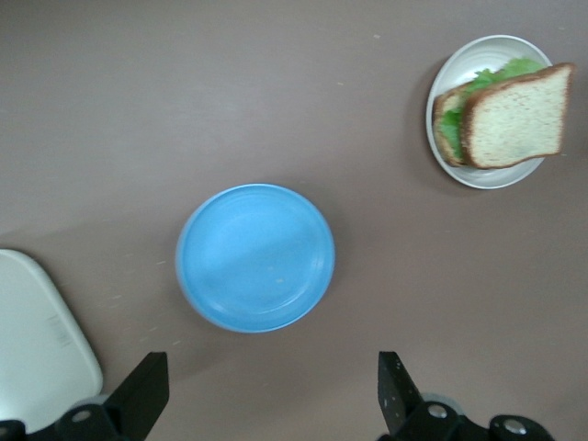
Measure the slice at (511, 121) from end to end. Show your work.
Physical span ≈ 13.7 cm
Edge pixels: (461, 135), (566, 106)
Span in pixels = √((566 − 461)² + (135 − 106)²) = 109 px
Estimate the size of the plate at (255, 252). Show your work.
Physical span ≈ 20.1 cm
Edge pixels: (176, 258), (333, 258)
Span in pixels = 333 − 176 = 157 px
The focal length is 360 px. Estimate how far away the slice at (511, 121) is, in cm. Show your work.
Depth = focal length × physical span / span in pixels = 360 × 13.7 / 109 = 45.2 cm
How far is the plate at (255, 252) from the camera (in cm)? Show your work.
Depth = focal length × physical span / span in pixels = 360 × 20.1 / 157 = 46.1 cm
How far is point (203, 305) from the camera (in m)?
0.461
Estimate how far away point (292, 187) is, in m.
0.474
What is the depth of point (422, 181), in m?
0.504
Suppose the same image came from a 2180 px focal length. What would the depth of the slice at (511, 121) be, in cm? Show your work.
Depth = focal length × physical span / span in pixels = 2180 × 13.7 / 109 = 274.0 cm
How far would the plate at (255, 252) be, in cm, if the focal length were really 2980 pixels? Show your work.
Depth = focal length × physical span / span in pixels = 2980 × 20.1 / 157 = 381.5 cm
